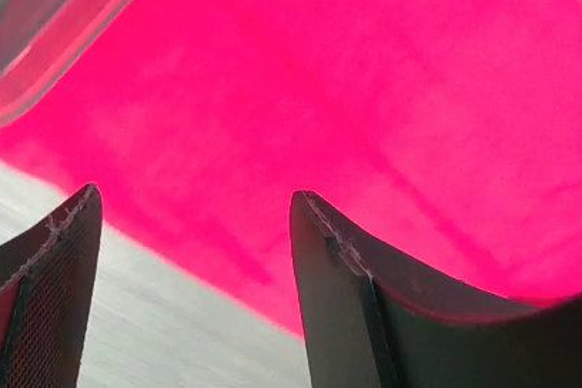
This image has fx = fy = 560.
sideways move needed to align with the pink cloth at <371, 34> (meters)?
0.101 right
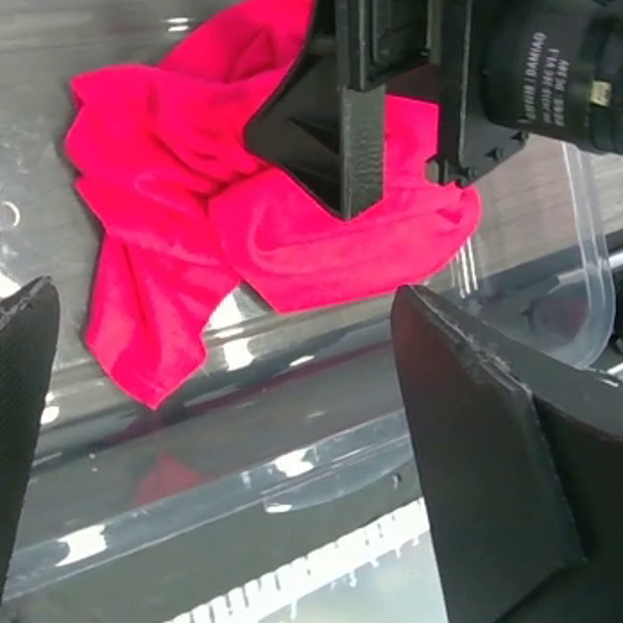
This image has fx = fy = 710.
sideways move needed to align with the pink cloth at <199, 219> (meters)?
0.020 left
